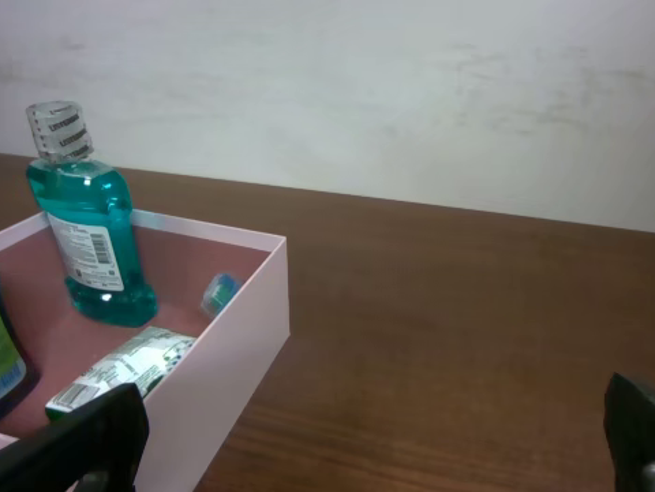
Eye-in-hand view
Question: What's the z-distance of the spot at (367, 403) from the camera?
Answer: ~311 millimetres

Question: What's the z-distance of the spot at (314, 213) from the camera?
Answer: ~581 millimetres

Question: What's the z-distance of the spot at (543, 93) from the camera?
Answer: ~509 millimetres

